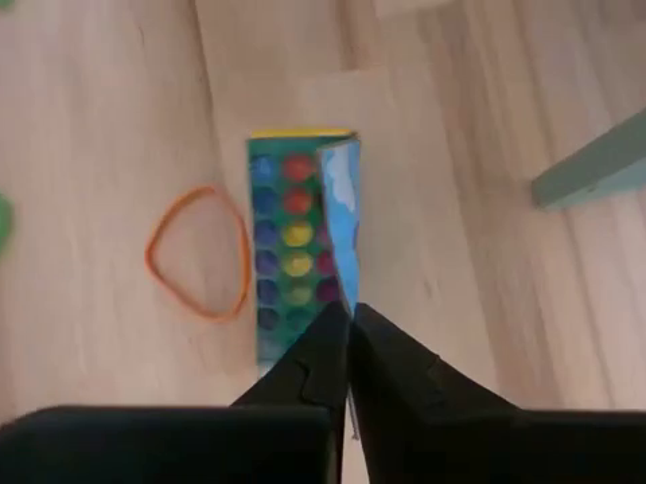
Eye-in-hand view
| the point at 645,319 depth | 21.2 cm |
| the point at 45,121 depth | 22.6 cm |
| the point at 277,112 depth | 22.5 cm |
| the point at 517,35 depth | 22.8 cm |
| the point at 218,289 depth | 21.6 cm |
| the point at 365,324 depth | 9.0 cm |
